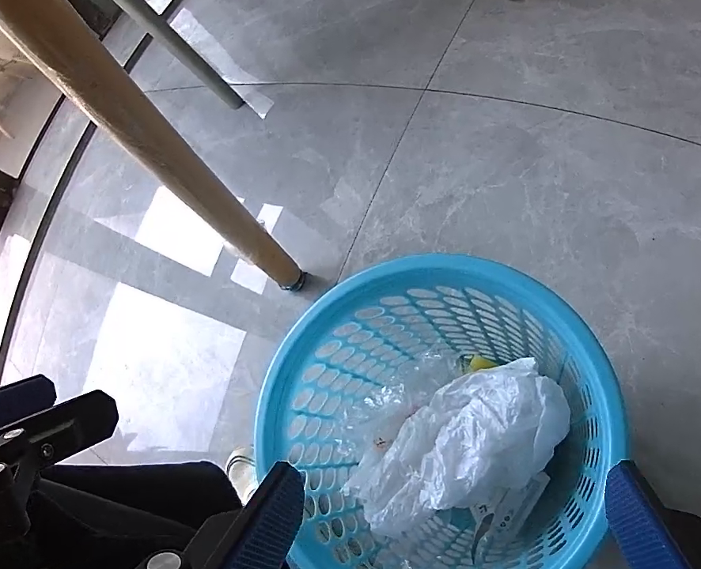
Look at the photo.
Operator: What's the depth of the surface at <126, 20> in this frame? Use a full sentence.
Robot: The photo places the surface at <126, 20> at a depth of 142 cm.
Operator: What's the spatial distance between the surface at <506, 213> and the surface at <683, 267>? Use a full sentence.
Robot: The straight-line distance between the surface at <506, 213> and the surface at <683, 267> is 23 cm.
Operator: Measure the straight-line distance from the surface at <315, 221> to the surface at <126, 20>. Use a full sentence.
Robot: A straight line from the surface at <315, 221> to the surface at <126, 20> would be 134 cm long.
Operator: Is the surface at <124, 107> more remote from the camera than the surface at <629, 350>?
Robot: no
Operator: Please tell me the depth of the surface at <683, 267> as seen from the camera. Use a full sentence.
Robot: The surface at <683, 267> lies at roughly 48 cm from the camera.
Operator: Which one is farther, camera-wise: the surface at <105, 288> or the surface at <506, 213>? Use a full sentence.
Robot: In terms of distance to the camera, between the surface at <105, 288> and the surface at <506, 213> the larger belongs to the surface at <105, 288>.
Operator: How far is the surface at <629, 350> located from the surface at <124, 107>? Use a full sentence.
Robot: A string stretched from the surface at <629, 350> to the surface at <124, 107> would measure 56 cm.
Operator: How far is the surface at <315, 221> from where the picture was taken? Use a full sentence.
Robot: The camera is separated from the surface at <315, 221> by 73 cm.
